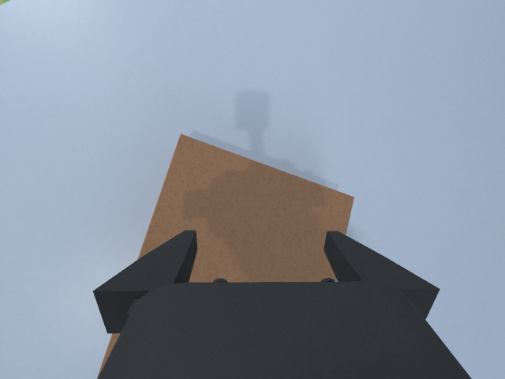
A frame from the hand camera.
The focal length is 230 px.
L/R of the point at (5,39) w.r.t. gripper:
Left
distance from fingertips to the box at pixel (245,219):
8cm
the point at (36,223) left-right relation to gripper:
Left
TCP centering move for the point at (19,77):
20cm left and 8cm up
